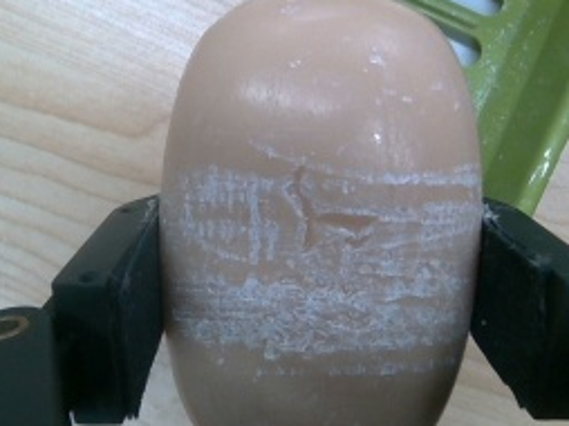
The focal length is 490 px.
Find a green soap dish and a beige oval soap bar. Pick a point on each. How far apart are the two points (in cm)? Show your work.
Green soap dish: at (527, 5), depth ~ 15.3 cm
Beige oval soap bar: at (321, 211), depth ~ 6.5 cm
Difference across the image ~ 9.8 cm
Depth difference = 15.3 - 6.5 = 8.8 cm
Straight-line distance = sqrt(difference across the image**2 + depth difference**2) = sqrt(9.8**2 + 8.8**2) = 13.2 cm
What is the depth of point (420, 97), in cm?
6.8
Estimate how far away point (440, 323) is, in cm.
7.1
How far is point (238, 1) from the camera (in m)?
0.163
